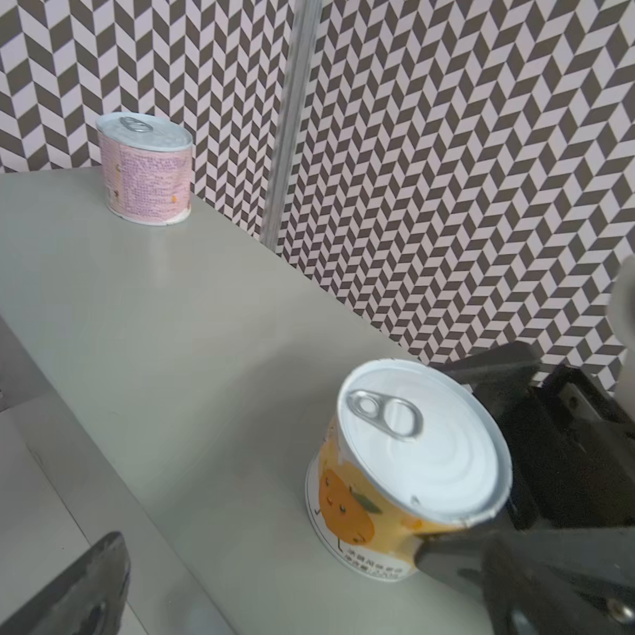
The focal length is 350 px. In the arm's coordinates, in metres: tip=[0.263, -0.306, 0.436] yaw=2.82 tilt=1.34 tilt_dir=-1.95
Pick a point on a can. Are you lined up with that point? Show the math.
Can: at (409, 474)
Spot straight below the gripper: (255, 630)
Gap right in the image ≈ 0.045 m
Gap up in the image ≈ 0.032 m
Image right, in the arm's axes = (cos(yaw), sin(yaw)) = (cos(2.82), sin(2.82)) = (-0.949, 0.316)
Image up, in the arm's axes = (-sin(yaw), cos(yaw)) = (-0.316, -0.949)
Move = gap right × image right + gap up × image up = 0.045 × (-0.949, 0.316) + 0.032 × (-0.316, -0.949) = (-0.053, -0.016) m
Goal = tip + move = (0.263, -0.306) + (-0.053, -0.016) = (0.210, -0.322) m
Length of the move = √((-0.053)² + (-0.016)²) = 0.055 m
Lined up (within 0.02 m)? 0.055 ≥ 0.02, so no
